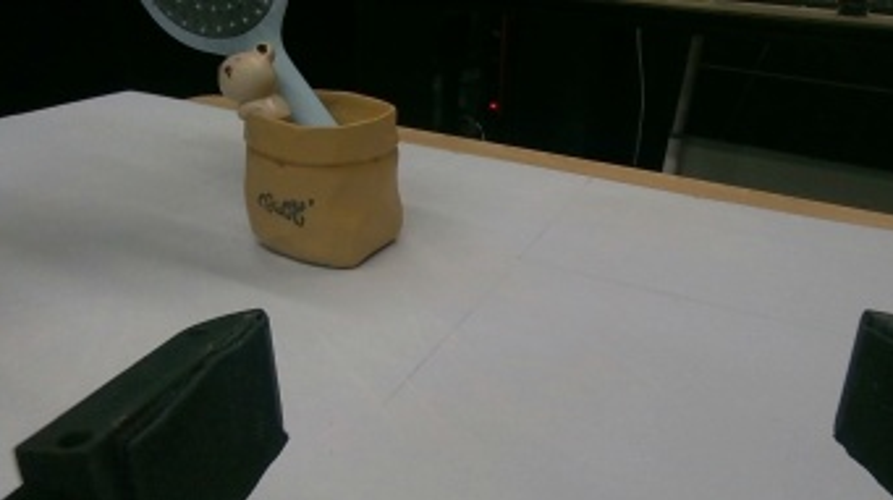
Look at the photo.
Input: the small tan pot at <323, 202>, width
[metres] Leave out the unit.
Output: 0.079
